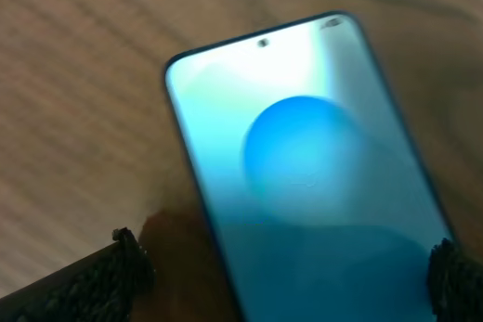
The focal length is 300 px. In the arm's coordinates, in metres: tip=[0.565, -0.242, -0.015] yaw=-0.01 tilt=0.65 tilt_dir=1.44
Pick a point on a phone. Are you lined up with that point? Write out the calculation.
Phone: at (323, 210)
Where the gripper would land, going straight down: (282, 261)
Error right in the image ≈ 0.014 m
Error up in the image ≈ 0.016 m
Image right, in the arm's axes = (cos(yaw), sin(yaw)) = (cos(-0.01), sin(-0.01)) = (1.000, -0.010)
Image up, in the arm's axes = (-sin(yaw), cos(yaw)) = (0.010, 1.000)
Move = error right × image right + error up × image up = 0.014 × (1.000, -0.010) + 0.016 × (0.010, 1.000) = (0.014, 0.016) m
New position = tip + move = (0.565, -0.242) + (0.014, 0.016) = (0.579, -0.226) m
Distance to move = √(0.014² + 0.016²) = 0.021 m
Lined up (within 0.02 m)? 0.021 ≥ 0.02, so no
